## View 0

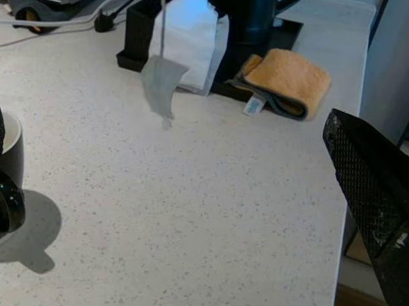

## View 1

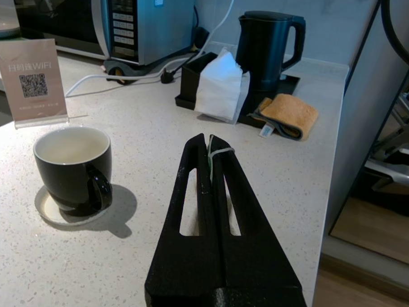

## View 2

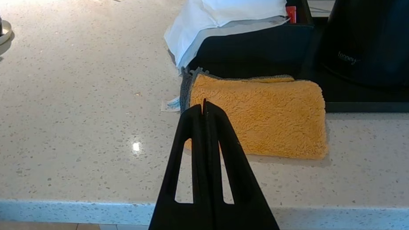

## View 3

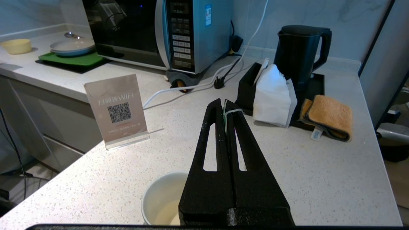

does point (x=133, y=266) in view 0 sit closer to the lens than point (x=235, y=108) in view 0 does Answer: yes
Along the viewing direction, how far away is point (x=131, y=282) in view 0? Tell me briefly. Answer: 35.9 centimetres from the camera.
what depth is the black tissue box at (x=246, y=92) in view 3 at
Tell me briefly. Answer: 53.9 centimetres, roughly.
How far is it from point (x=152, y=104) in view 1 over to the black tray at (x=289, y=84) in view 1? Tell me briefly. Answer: About 39.0 centimetres, straight-line.
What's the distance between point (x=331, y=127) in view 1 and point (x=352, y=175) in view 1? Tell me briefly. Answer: Just about 53.0 centimetres.
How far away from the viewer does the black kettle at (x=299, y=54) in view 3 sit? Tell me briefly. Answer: Roughly 61.7 centimetres.
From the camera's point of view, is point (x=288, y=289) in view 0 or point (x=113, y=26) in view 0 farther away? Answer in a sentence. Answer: It's point (x=113, y=26) in view 0.
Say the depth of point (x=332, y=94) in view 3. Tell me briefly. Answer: Around 65.8 centimetres.
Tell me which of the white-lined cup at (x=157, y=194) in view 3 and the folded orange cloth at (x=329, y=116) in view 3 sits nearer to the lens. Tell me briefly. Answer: Should be the white-lined cup.
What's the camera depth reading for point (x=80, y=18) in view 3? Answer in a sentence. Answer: That's 128.6 centimetres.
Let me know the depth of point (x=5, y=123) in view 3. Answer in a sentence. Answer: I'd estimate 121.2 centimetres.
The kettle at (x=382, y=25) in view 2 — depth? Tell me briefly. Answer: 33.5 centimetres or so.
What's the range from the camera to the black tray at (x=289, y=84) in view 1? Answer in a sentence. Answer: That's 82.7 centimetres.
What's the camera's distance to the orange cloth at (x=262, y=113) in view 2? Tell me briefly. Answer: About 29.7 centimetres.
